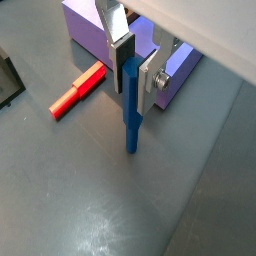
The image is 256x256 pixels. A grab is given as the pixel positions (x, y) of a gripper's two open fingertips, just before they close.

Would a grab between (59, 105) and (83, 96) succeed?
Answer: No

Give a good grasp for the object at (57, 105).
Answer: [[62, 91], [100, 96]]

